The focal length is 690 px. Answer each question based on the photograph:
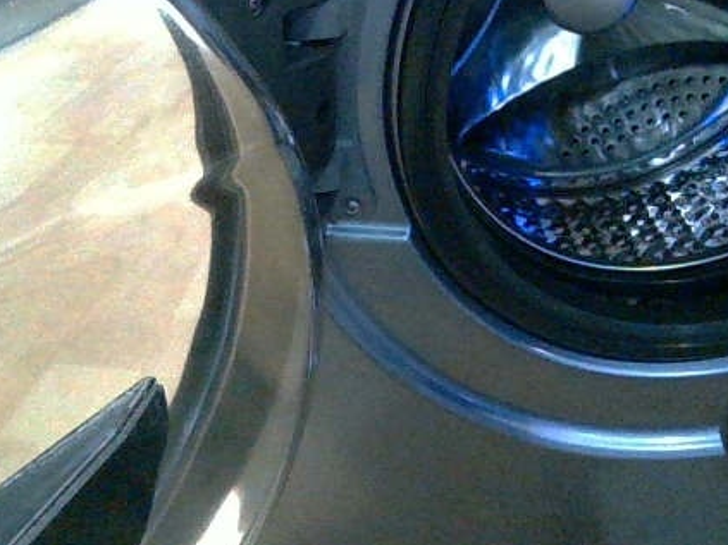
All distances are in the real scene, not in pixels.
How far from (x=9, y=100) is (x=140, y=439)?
0.465 feet

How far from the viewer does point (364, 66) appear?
14.38 inches

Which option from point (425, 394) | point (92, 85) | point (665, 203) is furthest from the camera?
point (665, 203)

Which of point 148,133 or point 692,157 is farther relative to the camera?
point 692,157

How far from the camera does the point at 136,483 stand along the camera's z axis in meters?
0.089

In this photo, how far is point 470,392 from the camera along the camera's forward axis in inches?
19.71

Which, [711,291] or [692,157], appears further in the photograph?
[692,157]

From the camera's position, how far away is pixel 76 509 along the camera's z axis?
0.075 meters

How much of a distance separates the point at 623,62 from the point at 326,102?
0.573 metres

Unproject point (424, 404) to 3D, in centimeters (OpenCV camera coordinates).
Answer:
(4.4, 9.7, 50.3)

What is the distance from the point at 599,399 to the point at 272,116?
390mm

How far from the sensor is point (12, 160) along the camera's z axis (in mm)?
208

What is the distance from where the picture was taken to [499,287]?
1.517ft

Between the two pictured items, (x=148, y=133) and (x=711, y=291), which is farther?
(x=711, y=291)

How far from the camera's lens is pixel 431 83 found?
37.7 cm

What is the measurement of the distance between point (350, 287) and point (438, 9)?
0.595 ft

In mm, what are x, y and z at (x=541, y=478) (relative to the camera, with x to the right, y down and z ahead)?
(141, 163, 539)

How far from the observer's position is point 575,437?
0.511m

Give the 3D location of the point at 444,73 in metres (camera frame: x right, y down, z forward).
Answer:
(0.044, -0.109, 0.375)

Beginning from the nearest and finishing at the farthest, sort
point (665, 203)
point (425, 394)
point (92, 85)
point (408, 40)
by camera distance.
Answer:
point (92, 85), point (408, 40), point (425, 394), point (665, 203)

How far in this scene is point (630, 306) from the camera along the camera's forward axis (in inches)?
20.29

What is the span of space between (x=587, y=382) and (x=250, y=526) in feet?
1.016

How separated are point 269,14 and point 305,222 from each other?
0.116m
